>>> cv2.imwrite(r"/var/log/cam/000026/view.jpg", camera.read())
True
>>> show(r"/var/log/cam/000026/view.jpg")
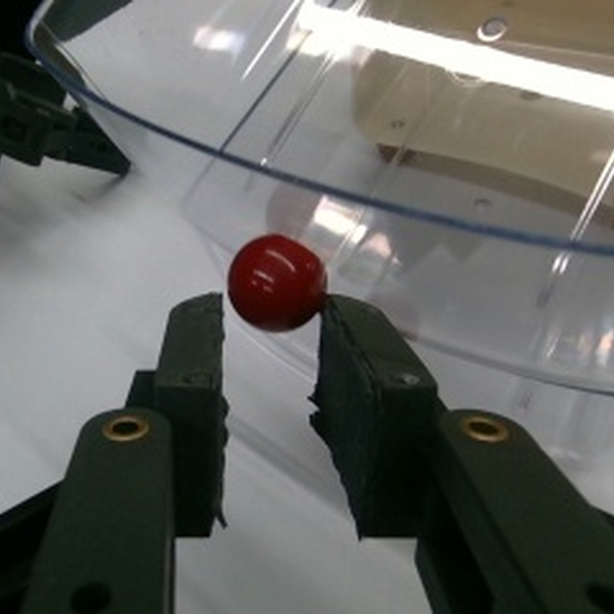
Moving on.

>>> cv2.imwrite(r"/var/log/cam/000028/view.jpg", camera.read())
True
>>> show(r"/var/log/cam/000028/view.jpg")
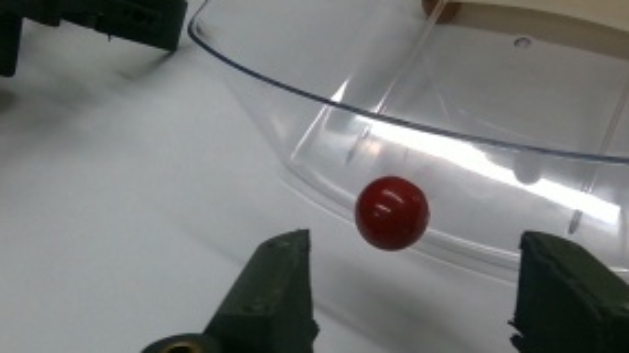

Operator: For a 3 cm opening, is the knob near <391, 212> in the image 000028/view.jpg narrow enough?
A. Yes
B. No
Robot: A
